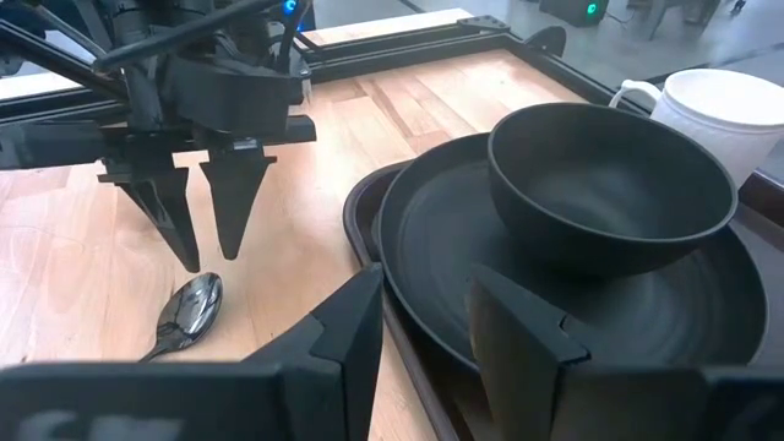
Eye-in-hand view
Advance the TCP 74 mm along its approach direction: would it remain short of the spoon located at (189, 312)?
yes
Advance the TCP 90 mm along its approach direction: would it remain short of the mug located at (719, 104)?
yes
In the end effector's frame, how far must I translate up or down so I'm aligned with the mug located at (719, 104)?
up by 3.4 cm
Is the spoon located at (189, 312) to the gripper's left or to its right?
left
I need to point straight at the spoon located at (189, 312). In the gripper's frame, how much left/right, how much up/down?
left by 14.5 cm, down by 9.3 cm
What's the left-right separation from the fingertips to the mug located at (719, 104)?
right by 23.3 cm
